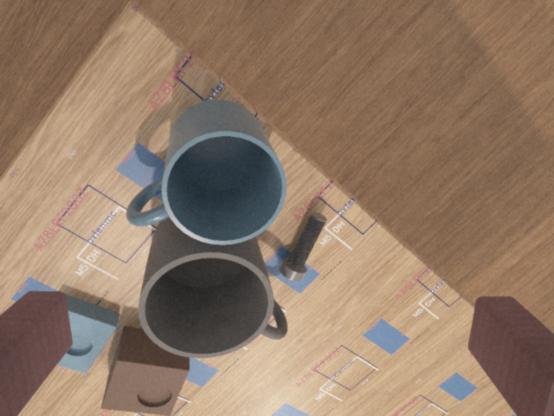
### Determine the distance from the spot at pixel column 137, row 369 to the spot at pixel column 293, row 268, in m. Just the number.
0.17

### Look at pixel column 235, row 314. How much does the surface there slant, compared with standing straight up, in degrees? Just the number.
1

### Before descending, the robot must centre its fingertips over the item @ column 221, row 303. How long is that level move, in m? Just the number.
0.14

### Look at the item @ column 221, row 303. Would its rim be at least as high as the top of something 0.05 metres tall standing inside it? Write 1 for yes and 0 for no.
1

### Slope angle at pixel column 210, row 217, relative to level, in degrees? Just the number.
90

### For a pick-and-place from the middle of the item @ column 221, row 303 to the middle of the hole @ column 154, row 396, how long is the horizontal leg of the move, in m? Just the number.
0.15

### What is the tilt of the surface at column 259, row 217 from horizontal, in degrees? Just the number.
90

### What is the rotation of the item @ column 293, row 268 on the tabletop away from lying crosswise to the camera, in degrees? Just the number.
67

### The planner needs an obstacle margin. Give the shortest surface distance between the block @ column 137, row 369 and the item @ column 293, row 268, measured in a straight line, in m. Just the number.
0.12

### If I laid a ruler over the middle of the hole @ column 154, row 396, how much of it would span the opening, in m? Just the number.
0.03

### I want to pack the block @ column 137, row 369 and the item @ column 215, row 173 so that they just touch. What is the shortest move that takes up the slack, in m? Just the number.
0.15

